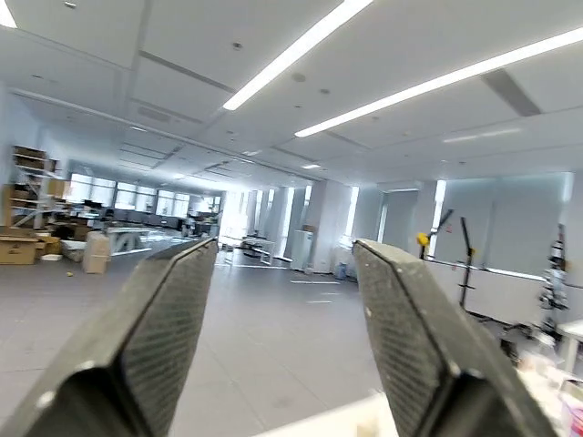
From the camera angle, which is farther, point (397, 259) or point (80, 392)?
point (397, 259)

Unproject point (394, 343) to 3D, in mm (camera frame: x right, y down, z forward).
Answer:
(24, 26, 66)

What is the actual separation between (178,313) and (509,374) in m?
0.070

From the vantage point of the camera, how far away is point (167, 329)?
0.209ft

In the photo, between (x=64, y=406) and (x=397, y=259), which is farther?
(x=397, y=259)

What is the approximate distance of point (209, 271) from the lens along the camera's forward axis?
0.090 m

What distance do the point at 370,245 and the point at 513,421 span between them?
0.161 ft

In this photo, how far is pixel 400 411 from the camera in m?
0.064

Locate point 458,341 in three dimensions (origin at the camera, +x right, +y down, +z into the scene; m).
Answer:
(0.032, 0.021, 0.053)

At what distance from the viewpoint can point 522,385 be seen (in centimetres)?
4.7

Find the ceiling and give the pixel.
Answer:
(183, 35)

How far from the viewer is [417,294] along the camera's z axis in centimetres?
6.1

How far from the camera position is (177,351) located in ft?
0.222

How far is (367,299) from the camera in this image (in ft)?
0.273

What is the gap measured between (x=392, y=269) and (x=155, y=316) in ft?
0.181

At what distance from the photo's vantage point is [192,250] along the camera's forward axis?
79 mm
